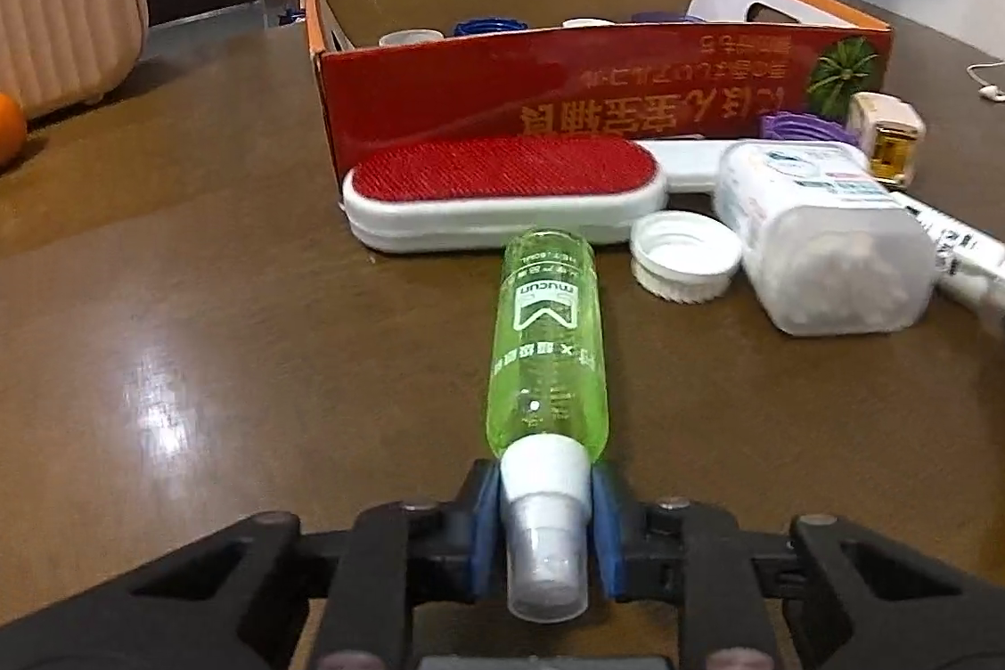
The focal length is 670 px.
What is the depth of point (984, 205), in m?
0.319
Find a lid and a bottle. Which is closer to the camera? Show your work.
Lid: at (685, 269), depth ≈ 23.7 cm
Bottle: at (548, 358), depth ≈ 16.1 cm
Depths: 16.1 < 23.7
Answer: bottle
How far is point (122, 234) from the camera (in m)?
0.279
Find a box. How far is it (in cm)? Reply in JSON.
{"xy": [603, 108], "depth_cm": 31.2}
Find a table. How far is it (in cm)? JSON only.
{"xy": [104, 392], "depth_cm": 19.9}
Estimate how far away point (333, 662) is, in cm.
5.8
